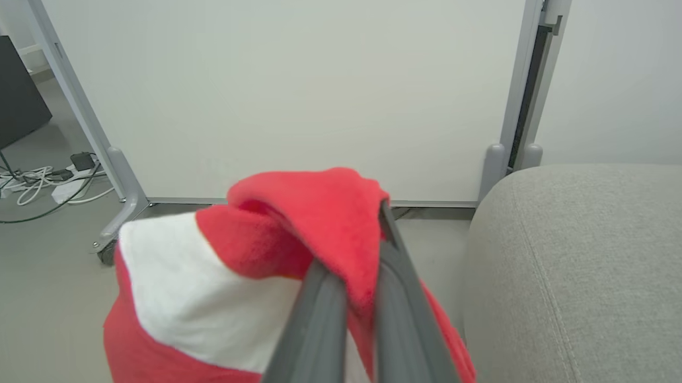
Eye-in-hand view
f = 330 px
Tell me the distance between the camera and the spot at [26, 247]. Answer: 37.3 inches
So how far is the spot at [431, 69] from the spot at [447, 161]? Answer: 8.6 inches
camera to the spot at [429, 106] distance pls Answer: 26.0 inches
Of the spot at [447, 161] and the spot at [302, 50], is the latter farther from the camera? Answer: no
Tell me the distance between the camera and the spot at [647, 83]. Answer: 21.8 inches
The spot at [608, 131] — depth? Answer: 24.6 inches
